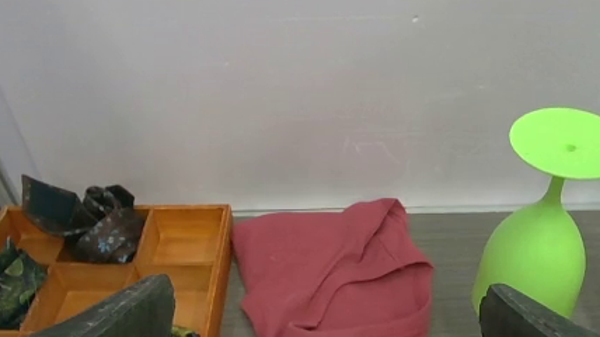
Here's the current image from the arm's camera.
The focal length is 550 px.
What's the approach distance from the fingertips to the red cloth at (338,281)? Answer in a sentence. Along where the gripper points, the separation between its tips and the red cloth at (338,281) is 234mm.
